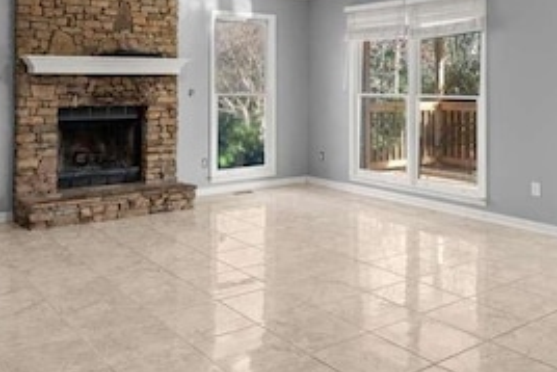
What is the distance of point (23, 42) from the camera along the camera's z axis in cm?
547

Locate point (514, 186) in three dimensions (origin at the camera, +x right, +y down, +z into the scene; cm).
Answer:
(212, -3, 571)

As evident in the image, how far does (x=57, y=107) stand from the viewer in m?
5.77

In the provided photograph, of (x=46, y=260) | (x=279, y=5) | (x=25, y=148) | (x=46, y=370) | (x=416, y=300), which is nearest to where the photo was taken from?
(x=46, y=370)

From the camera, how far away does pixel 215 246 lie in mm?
4995

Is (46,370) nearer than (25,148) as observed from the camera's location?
Yes

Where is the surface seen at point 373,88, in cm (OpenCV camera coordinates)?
(111, -118, 723)

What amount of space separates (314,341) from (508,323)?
108cm

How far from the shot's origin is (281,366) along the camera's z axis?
9.72ft

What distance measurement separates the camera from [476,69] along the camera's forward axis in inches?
235

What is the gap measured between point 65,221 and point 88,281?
1673 mm

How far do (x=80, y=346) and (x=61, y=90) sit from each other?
3305 millimetres

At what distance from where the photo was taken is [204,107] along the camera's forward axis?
704cm

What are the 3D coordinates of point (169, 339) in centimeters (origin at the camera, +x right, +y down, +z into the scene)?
(-55, 75, 323)

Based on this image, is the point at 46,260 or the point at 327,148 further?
the point at 327,148

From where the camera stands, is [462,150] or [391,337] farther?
[462,150]

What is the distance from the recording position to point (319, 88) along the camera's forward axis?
7822 mm

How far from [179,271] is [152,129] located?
249 centimetres

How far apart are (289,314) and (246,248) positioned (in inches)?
55.9

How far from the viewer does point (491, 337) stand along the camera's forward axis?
3307 millimetres

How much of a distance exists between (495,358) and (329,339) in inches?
30.8

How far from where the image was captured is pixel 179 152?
6.91 meters

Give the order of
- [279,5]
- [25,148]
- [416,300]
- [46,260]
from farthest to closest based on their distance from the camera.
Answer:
[279,5] > [25,148] > [46,260] > [416,300]
